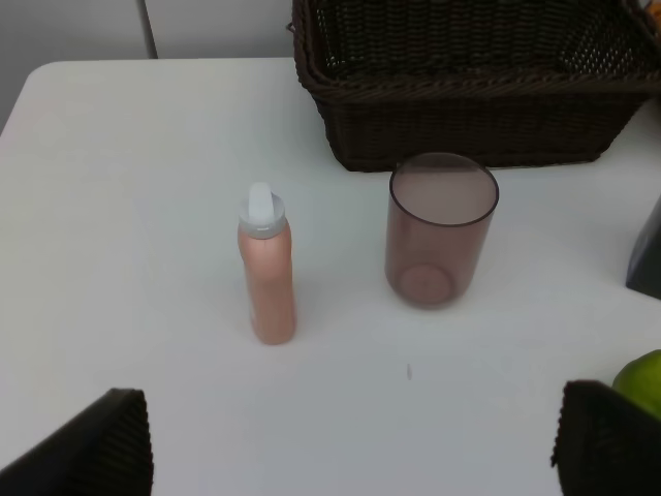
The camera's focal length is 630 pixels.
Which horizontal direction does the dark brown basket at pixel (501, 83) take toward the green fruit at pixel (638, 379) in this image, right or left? right
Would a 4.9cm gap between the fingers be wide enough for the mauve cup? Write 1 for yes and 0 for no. 0
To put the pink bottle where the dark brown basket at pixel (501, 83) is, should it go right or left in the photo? right
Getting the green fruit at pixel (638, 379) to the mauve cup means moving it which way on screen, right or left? left
